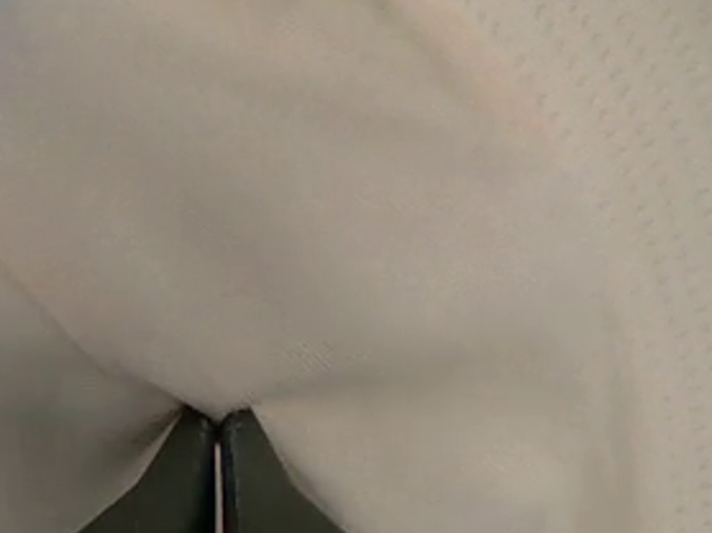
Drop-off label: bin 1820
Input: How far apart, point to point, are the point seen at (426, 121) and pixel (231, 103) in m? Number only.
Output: 0.028
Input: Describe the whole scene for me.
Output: Pale beige or off-white fabric fills most of the view, with soft folds running across it. Two dark gripper fingertips come in from the bottom edge, close together, with the cloth creased around their tips. Along the right side there's a pale area with rows of small dots or dimples.
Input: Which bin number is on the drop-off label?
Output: The drop-off label says bin 1820.
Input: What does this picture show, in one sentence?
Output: A close-up of dark gripper fingers at a crease in pale, softly folded cloth.
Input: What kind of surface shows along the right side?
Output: Pale, dotted or dimpled material
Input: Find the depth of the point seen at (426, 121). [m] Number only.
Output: 0.148
